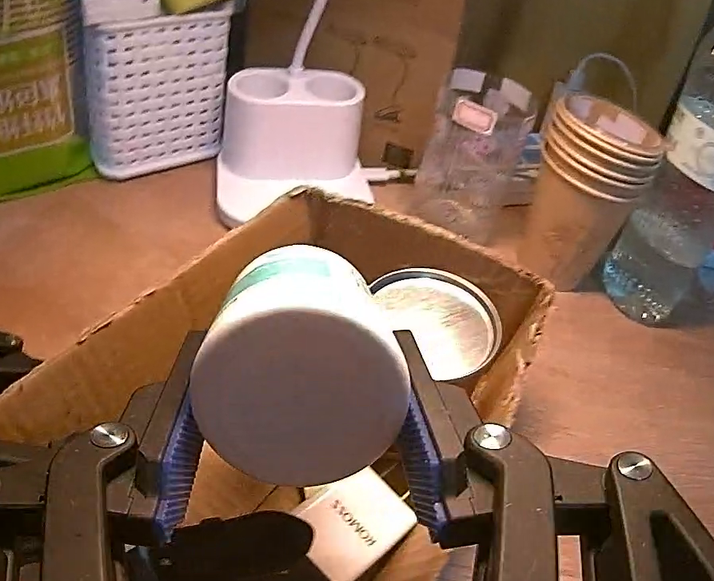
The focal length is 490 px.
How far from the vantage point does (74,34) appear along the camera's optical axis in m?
0.245

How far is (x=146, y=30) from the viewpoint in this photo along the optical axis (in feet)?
0.804

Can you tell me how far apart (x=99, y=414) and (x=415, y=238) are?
0.512 ft

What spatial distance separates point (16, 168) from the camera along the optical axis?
26.4cm

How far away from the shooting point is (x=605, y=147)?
0.761 ft

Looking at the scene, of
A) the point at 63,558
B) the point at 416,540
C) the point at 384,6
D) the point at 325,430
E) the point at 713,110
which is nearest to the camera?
the point at 63,558

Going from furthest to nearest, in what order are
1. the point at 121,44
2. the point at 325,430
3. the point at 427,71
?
the point at 427,71 > the point at 121,44 > the point at 325,430

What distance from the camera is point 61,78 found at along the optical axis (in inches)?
9.81

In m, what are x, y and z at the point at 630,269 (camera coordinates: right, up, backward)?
(0.183, 0.008, -0.294)

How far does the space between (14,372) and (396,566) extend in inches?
6.06

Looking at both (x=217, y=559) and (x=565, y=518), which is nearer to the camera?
(x=565, y=518)

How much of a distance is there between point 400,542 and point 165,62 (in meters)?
0.292

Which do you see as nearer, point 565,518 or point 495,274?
point 565,518

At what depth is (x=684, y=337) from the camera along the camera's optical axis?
0.297 m

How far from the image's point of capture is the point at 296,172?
0.321 m

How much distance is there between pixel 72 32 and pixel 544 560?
0.340 m

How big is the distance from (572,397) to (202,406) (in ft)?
0.736

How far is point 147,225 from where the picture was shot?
290 millimetres

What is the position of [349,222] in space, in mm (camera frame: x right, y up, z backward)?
(-4, 33, -240)

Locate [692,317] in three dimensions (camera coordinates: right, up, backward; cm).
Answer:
(25.6, -3.1, -31.3)

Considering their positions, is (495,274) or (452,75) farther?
(452,75)

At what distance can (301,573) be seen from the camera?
5.83 inches

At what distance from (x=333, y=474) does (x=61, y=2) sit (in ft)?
0.963
